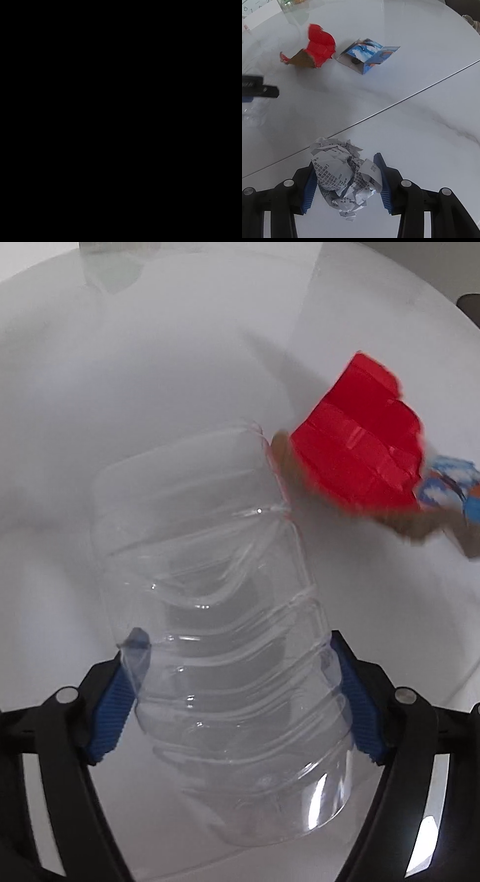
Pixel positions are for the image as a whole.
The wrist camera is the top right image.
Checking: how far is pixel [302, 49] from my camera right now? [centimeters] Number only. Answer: 16.8
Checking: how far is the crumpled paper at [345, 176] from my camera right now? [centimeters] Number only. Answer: 8.5
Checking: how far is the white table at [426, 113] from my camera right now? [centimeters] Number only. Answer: 17.6
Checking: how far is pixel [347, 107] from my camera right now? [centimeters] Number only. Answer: 19.0
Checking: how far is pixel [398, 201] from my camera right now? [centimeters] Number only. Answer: 6.6
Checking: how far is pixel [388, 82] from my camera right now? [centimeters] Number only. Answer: 20.1
